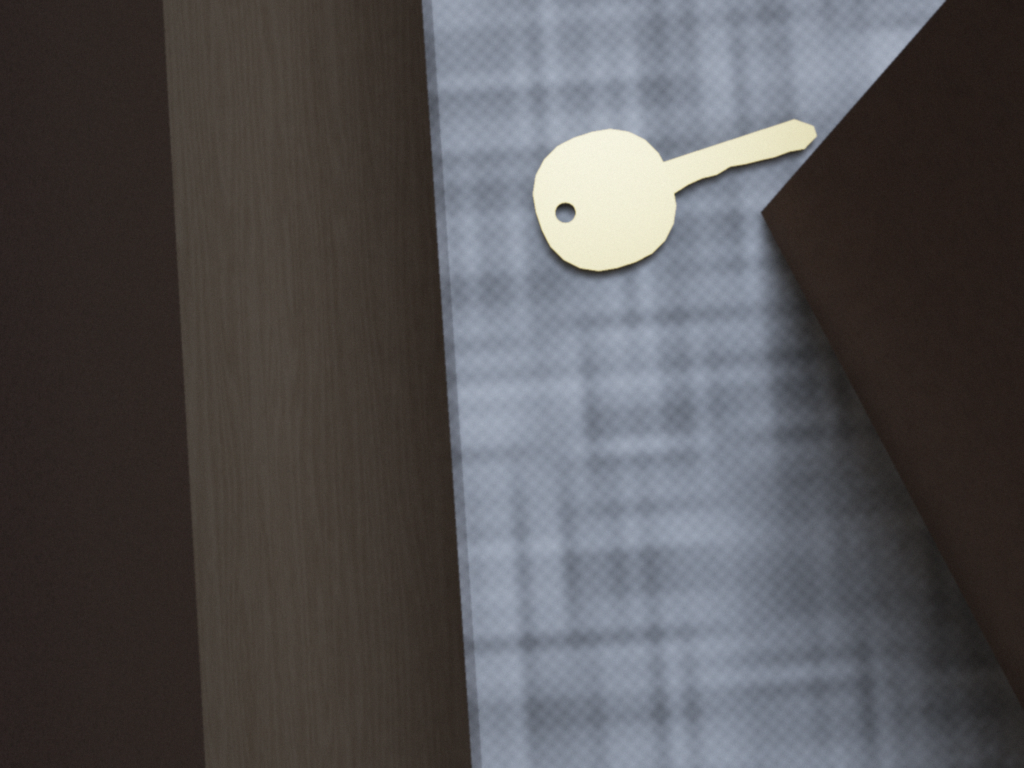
Compared with pixel (113, 199), is pixel (463, 106) closer to the camera? Return JSON.

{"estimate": true}

If I'm looking through this camera, how far away is the key at (634, 190) in inches? Return JSON.

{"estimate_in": 12.4}

Guess how far pixel (905, 433) is from the lens. In inches, please. Return JSON.

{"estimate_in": 11.6}

pixel (886, 116) vs pixel (197, 466), which is further away
Return JSON.

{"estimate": "pixel (197, 466)"}

Find the distance between pixel (861, 248) and the camera. In inches, please. Return JSON.

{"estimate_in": 10.3}

In this image, is pixel (826, 119) over 7 inches away from the camera? Return JSON.

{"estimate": true}

